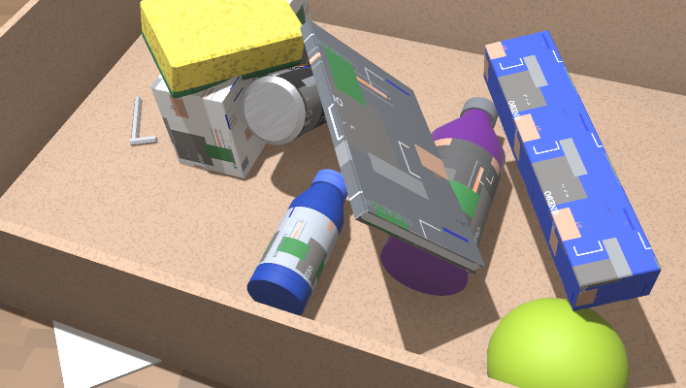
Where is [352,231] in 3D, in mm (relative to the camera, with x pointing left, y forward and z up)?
(-8, 578, -30)

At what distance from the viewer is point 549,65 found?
49.0 cm

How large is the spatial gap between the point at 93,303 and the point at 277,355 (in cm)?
13.7

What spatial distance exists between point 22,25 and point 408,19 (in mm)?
350

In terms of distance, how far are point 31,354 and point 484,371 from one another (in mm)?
324

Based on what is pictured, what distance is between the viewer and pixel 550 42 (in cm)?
50.1

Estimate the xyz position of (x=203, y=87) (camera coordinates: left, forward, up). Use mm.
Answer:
(108, 554, 82)

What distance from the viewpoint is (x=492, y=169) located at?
1.791 ft

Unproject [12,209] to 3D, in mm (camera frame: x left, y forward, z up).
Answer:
(280, 606, -13)

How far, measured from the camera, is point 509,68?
0.49m

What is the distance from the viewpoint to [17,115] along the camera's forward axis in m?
0.61

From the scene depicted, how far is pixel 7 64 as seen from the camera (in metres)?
0.58

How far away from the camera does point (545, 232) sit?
45.6 centimetres

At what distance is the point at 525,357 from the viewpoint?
1.390 ft

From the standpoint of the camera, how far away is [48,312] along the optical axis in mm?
528
